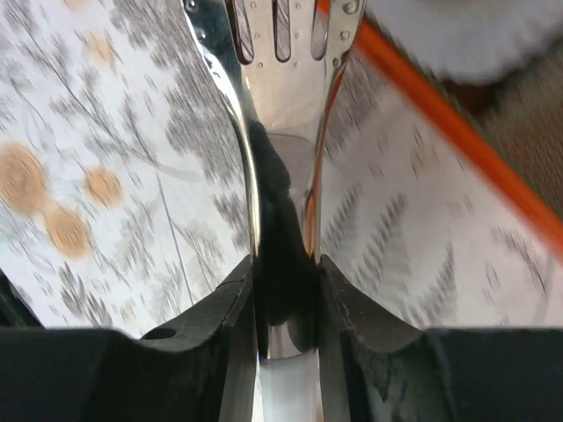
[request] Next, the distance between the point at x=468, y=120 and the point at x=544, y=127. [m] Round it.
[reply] 0.03 m
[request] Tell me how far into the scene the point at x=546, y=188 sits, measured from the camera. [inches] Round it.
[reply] 6 in
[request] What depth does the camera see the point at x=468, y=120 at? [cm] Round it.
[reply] 15 cm
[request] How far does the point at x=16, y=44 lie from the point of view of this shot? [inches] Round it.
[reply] 8 in
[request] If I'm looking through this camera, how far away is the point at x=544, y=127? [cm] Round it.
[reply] 14 cm
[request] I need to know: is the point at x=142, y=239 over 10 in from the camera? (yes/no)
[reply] No
